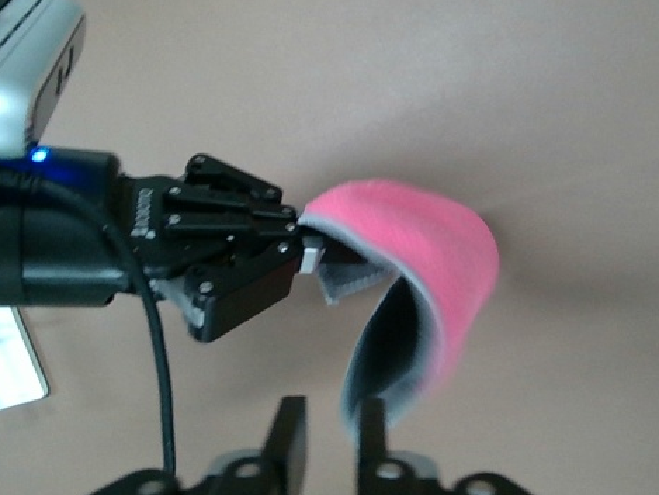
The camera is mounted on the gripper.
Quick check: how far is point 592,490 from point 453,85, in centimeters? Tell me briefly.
I get 43.1 centimetres.
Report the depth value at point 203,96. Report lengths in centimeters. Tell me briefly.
Its depth is about 62.0 centimetres.
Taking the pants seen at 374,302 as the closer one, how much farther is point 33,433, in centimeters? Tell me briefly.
I can't tell, because I don't see any pants.
